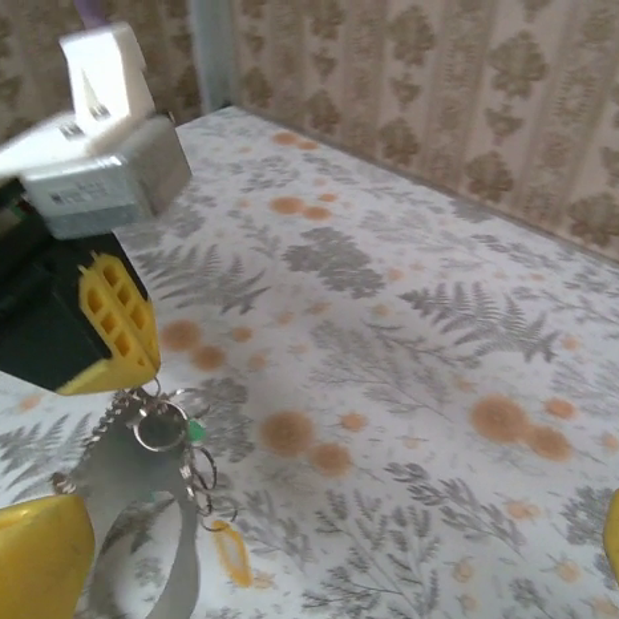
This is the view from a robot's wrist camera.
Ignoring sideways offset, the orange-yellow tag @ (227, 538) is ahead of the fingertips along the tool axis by 7 inches.
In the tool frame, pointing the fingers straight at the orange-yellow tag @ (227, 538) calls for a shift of 3 inches to the left and 8 inches down.
